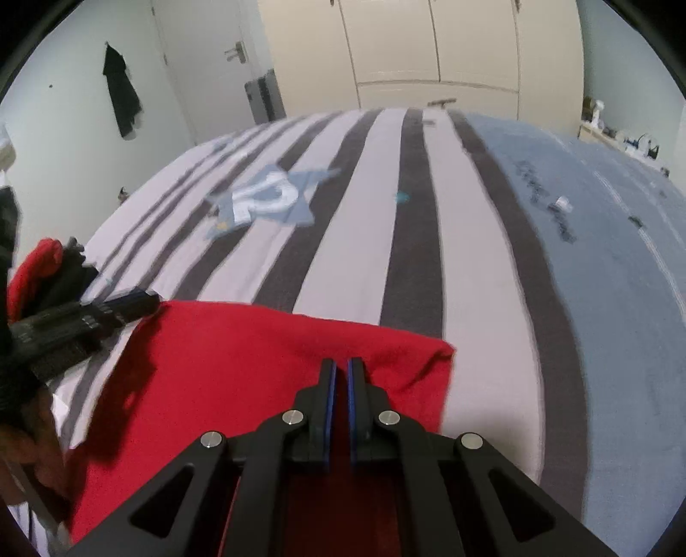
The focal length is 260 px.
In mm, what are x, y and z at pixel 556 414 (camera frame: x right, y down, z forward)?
(122, 66, 104)

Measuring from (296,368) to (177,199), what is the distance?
460 millimetres

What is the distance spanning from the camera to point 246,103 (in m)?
1.516

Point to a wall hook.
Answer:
[107, 44]

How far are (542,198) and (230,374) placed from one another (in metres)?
0.350

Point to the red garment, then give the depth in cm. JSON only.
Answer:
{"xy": [240, 364], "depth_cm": 13.5}

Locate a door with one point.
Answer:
(206,64)

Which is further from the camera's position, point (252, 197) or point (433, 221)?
point (252, 197)

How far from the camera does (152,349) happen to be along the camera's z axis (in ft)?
0.509

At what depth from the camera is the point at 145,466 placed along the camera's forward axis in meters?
0.102

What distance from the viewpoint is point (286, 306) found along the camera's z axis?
0.191 metres

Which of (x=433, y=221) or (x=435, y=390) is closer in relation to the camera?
(x=435, y=390)

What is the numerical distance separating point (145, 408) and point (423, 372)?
0.173m

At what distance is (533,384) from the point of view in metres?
0.119

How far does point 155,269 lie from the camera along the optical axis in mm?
270

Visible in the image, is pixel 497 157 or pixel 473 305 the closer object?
pixel 473 305

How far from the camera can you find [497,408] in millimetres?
117

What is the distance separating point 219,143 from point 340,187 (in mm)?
604

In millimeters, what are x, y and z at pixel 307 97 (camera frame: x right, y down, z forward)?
(-175, -998, 1029)

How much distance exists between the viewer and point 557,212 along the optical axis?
0.213 metres
